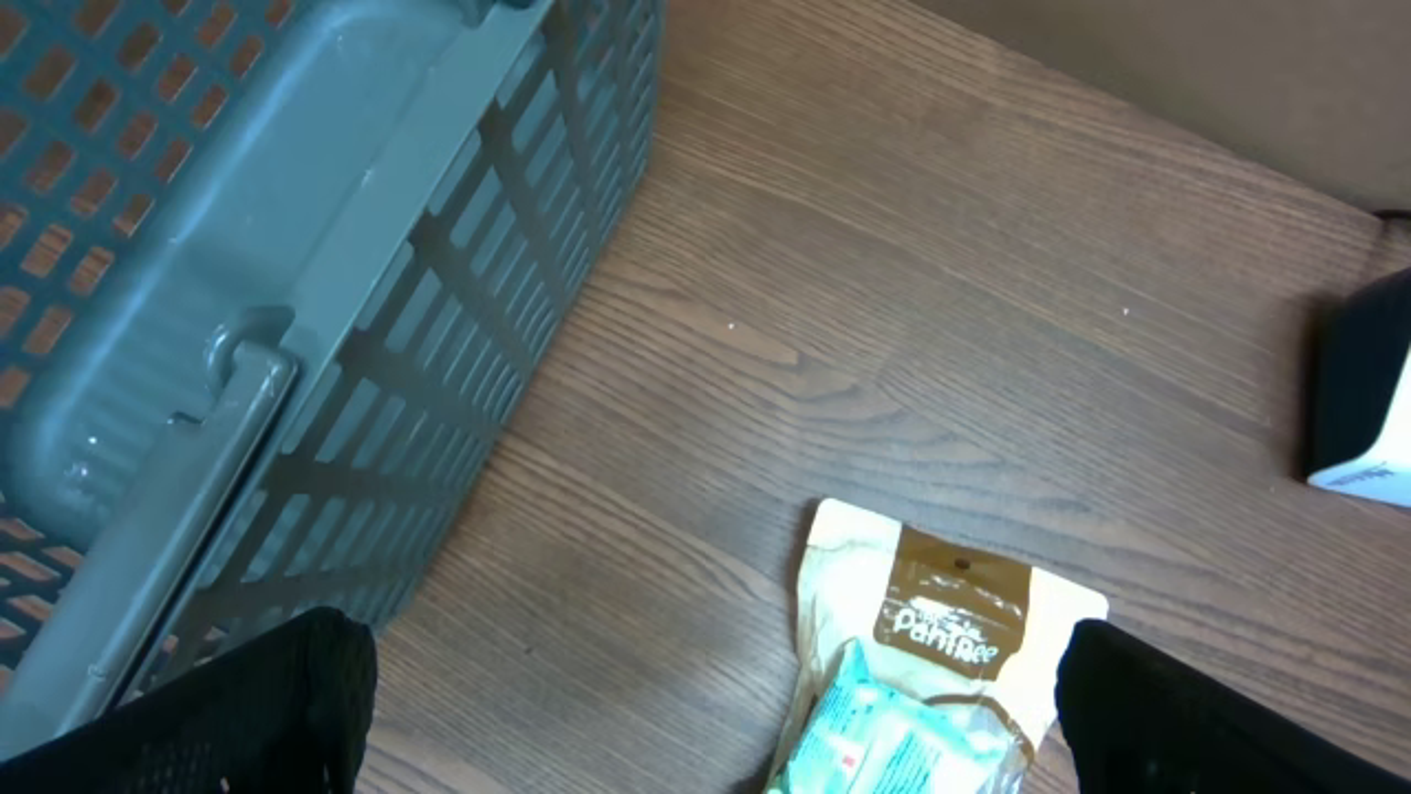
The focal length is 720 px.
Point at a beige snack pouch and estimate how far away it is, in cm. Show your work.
Pixel: (938, 620)
Opposite edges: (799, 645), (1048, 728)
Span in the image = sqrt((1048 - 799)^2 + (728 - 645)^2) = 262 px
Actual span ≈ 12.9 cm
Distance from the camera = focal length * actual span / span in the image = 720 * 12.9 / 262 = 35.5 cm
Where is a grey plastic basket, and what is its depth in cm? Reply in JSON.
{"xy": [320, 179], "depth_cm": 42.7}
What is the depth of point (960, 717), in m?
0.342
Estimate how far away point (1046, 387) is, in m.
0.421
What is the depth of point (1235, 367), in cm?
42.4
